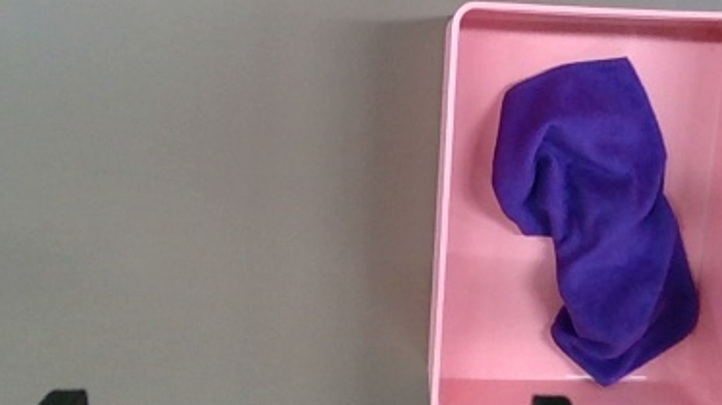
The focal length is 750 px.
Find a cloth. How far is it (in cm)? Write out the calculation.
Location: (595, 216)
Edges: (542, 71), (656, 356)
Size in the image = sqrt((656 - 542)**2 + (356 - 71)**2) = 307 px
True size ~ 25.5 cm
Depth = focal length * true size / size in the image = 750 * 25.5 / 307 = 62.3 cm
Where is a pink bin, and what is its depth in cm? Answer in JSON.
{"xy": [441, 234], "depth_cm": 51.4}
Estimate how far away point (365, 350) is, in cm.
62.2
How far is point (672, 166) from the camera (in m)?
0.603
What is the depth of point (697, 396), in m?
0.609
